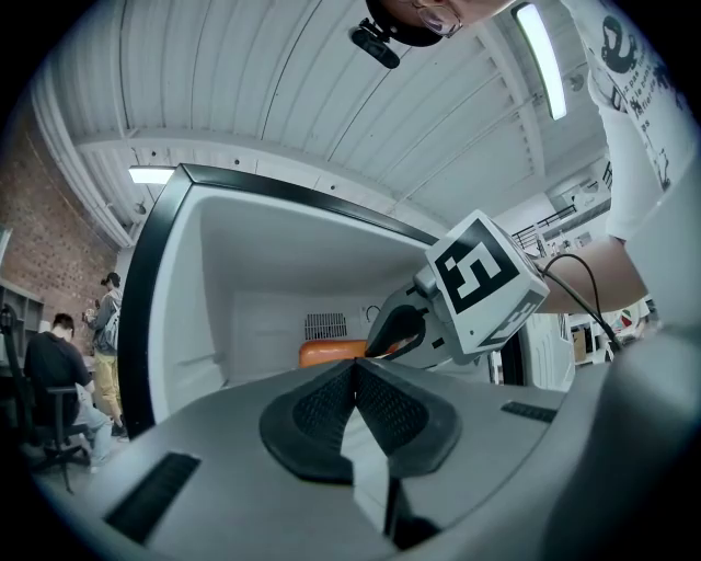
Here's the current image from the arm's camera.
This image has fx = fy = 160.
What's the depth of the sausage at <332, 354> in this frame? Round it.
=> Around 0.19m.
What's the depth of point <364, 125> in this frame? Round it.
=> Around 1.25m.
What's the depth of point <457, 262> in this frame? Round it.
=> Around 0.11m.
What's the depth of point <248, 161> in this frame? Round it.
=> Around 1.37m.
